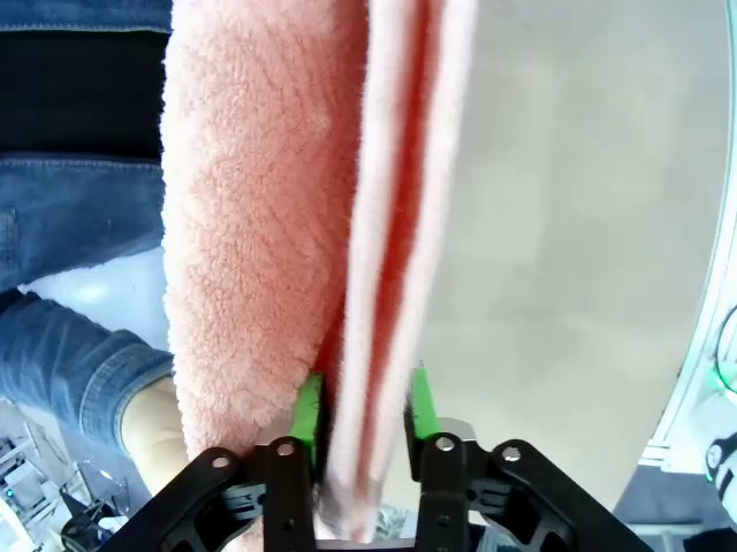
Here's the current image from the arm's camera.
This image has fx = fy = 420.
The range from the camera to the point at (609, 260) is seventeen inches.
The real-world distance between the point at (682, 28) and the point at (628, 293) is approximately thirteen inches.
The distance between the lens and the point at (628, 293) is seventeen inches.
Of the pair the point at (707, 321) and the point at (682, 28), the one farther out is the point at (707, 321).
